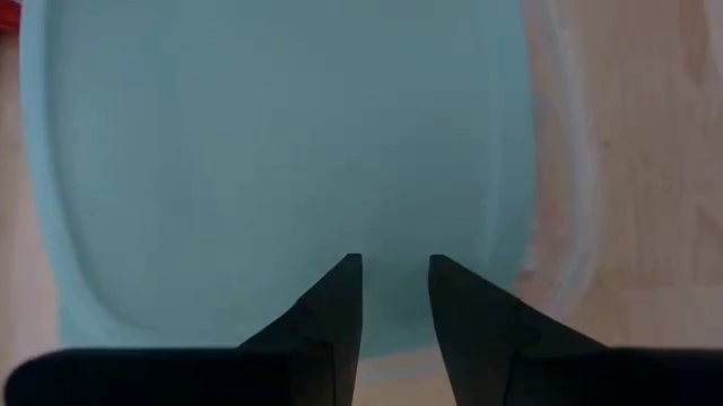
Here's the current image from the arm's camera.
Aiming the tool tip at the pale teal lid without moving forward requires 5.2 centimetres left and 3.0 centimetres up.
Along the gripper's pointing direction, the pale teal lid lies ahead of the fingertips by 6.4 centimetres.
